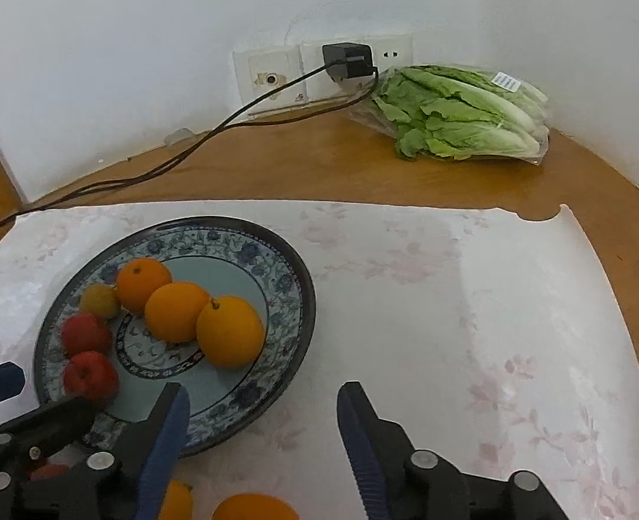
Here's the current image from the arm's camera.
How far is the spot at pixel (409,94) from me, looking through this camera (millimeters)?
approximately 359 mm
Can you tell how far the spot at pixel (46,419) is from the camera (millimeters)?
approximately 95 mm
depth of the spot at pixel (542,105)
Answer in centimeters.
approximately 34.8 cm
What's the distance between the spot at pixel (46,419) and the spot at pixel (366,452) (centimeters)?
approximately 11.2 cm
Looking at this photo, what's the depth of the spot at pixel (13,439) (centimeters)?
approximately 7.4 cm
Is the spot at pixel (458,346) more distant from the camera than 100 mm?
yes
